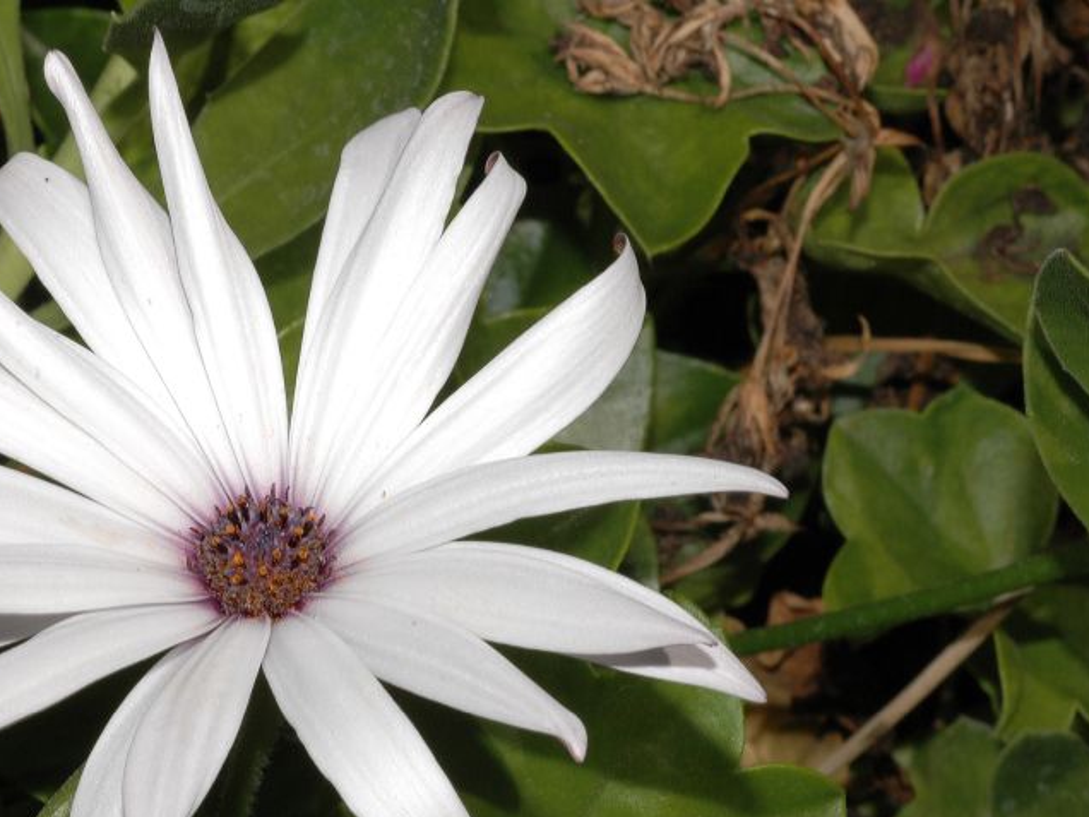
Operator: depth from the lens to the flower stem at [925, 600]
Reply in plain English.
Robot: The image puts the flower stem at [925, 600] at a depth of 0.195m.
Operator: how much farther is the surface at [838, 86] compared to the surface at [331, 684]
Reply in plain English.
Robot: The extra depth of the surface at [838, 86] over the surface at [331, 684] is 0.059m.
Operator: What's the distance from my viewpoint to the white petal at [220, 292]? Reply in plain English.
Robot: The camera sees the white petal at [220, 292] at a depth of 0.167m.
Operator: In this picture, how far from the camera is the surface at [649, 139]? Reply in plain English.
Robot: From where the picture was taken, the surface at [649, 139] is about 0.201m away.
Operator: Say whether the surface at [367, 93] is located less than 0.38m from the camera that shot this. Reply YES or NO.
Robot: YES
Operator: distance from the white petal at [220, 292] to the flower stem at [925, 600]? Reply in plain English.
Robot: The straight-line distance between the white petal at [220, 292] and the flower stem at [925, 600] is 0.058m.
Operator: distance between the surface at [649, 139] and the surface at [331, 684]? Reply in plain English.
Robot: The real-world distance between the surface at [649, 139] and the surface at [331, 684] is approximately 0.068m.
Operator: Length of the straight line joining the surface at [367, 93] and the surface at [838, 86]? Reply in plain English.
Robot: Measured point to point, the surface at [367, 93] and the surface at [838, 86] are 0.039m apart.
